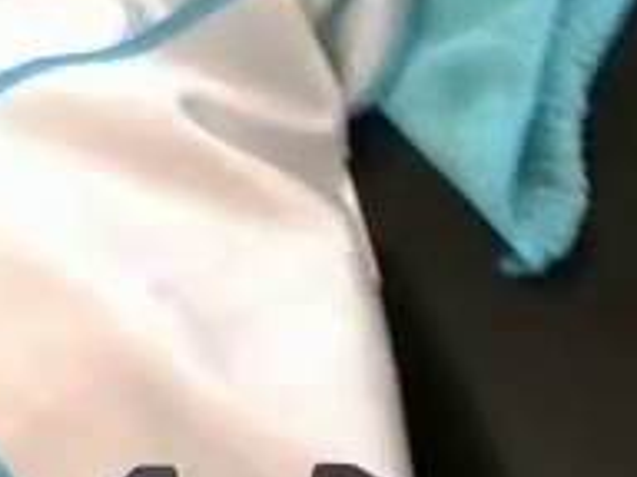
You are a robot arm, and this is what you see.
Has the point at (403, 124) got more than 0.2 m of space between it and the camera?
yes
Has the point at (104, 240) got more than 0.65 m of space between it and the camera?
no
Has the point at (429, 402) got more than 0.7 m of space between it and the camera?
no
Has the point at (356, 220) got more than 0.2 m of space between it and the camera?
yes
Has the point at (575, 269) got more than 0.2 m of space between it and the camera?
yes
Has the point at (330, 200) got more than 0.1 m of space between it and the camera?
yes
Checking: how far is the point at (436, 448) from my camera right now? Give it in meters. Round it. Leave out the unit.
0.28
